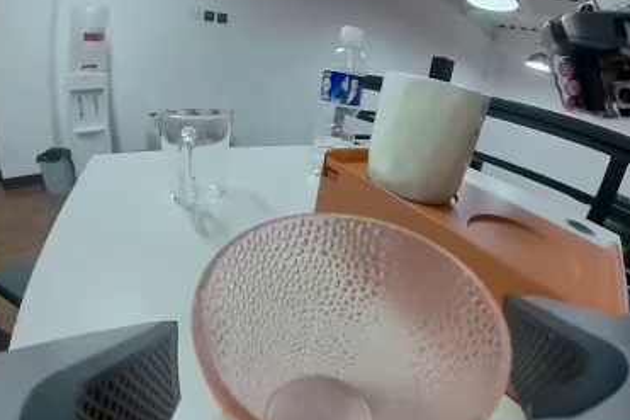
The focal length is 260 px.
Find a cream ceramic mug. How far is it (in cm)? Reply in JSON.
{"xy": [427, 128], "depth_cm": 16.4}
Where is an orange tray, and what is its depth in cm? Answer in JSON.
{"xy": [513, 249], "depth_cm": 14.1}
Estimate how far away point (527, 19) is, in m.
3.717
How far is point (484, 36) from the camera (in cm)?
429.6
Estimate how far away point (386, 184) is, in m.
0.193
